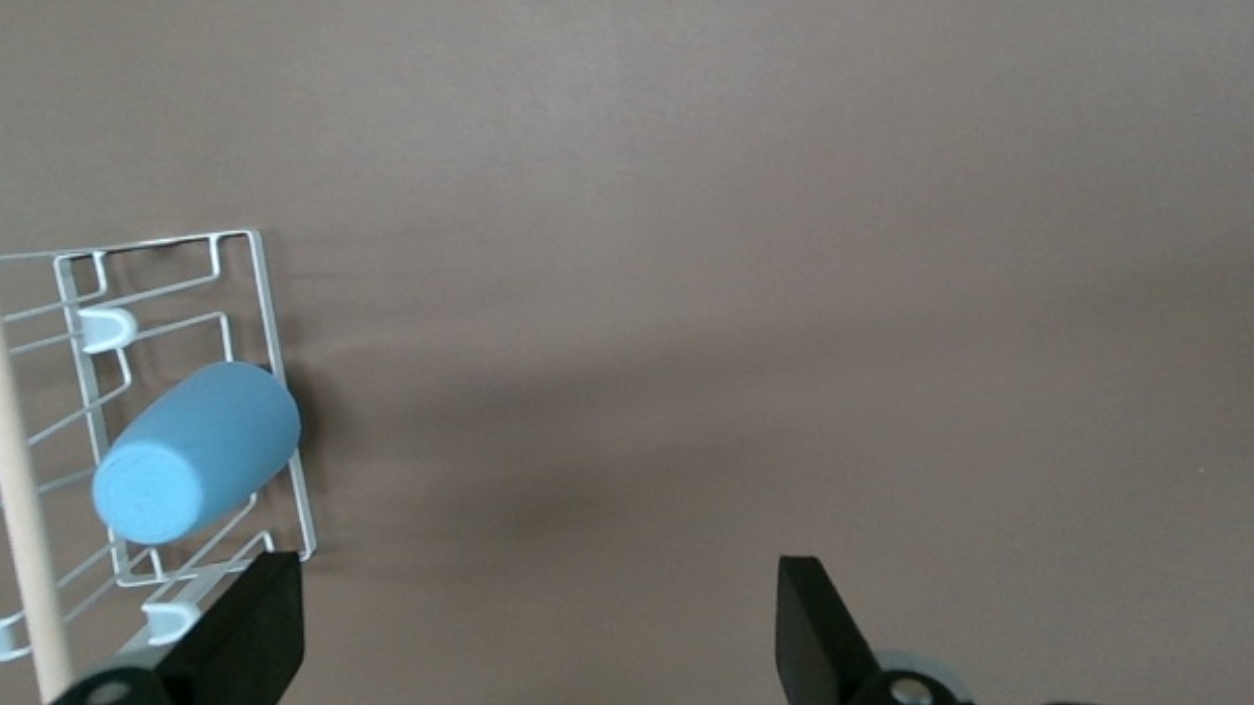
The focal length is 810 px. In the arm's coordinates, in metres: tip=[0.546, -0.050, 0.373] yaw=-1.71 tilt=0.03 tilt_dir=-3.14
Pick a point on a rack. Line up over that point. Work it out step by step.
Rack: at (109, 329)
Where the gripper would land: (577, 293)
Error right in the picture: about -0.221 m
Error up in the picture: about 0.009 m, ignoring height (the point only appears below the landing spot because of the viewpoint)
Picture right, in the arm's axes = (cos(yaw), sin(yaw)) = (cos(-1.71), sin(-1.71)) = (-0.139, -0.990)
Picture up, in the arm's axes = (-sin(yaw), cos(yaw)) = (0.990, -0.139)
Move = error right * picture right + error up * picture up = -0.221 * (-0.139, -0.990) + 0.009 * (0.990, -0.139) = (0.040, 0.218) m
Goal = tip + move = (0.546, -0.050) + (0.040, 0.218) = (0.586, 0.168) m
Distance to move = sqrt(0.040^2 + 0.218^2) = 0.222 m
Already lined up (within 0.02 m)? 0.222 >= 0.02, so no
